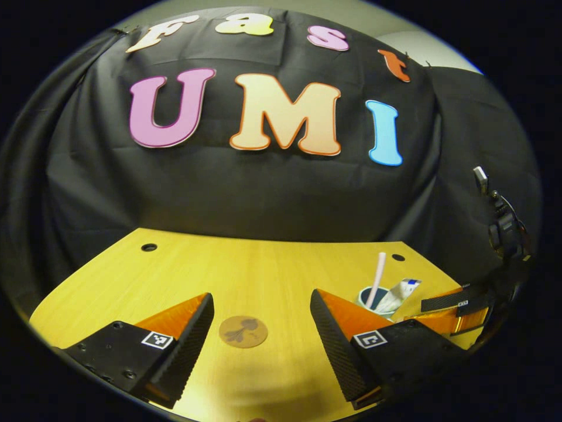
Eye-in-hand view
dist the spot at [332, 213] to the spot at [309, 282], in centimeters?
30.3 centimeters
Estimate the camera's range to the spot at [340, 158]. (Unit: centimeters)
56.2 centimeters
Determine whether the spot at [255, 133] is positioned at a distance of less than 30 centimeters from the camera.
Nope
